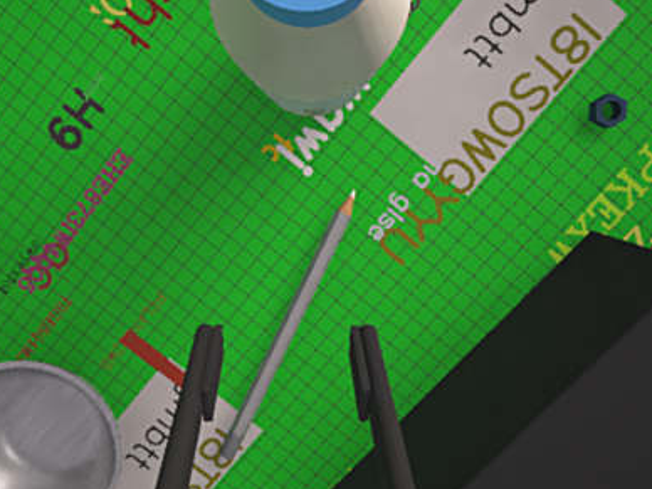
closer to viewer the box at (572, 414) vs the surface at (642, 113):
The box at (572, 414).
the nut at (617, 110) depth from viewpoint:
22.7 cm.
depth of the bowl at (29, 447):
25.2 cm.
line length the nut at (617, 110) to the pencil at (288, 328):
17.5 cm.
